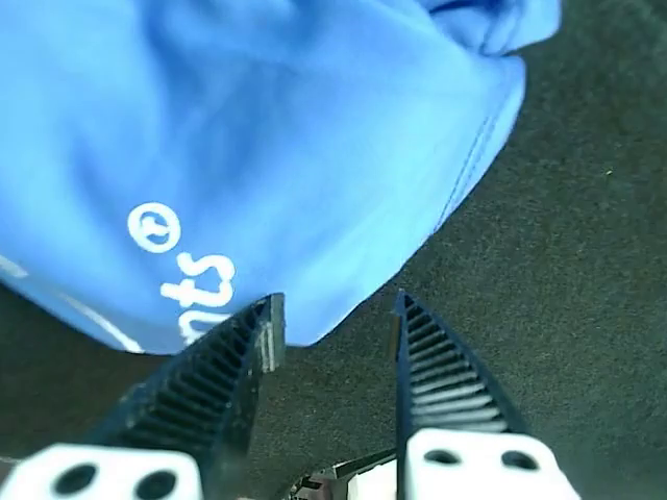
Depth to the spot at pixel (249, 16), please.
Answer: 13.0 centimetres.
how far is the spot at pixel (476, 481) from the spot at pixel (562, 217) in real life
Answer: Just about 12.0 centimetres.
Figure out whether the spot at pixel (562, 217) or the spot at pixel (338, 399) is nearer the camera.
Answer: It's the spot at pixel (562, 217).
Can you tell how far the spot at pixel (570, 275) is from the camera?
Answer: Maybe 17.9 centimetres.
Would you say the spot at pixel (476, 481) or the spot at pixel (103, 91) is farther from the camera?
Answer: The spot at pixel (103, 91), by depth.
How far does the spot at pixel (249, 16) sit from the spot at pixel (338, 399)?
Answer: Looks like 15.4 centimetres.
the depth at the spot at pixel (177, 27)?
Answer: It's about 13.3 centimetres away.
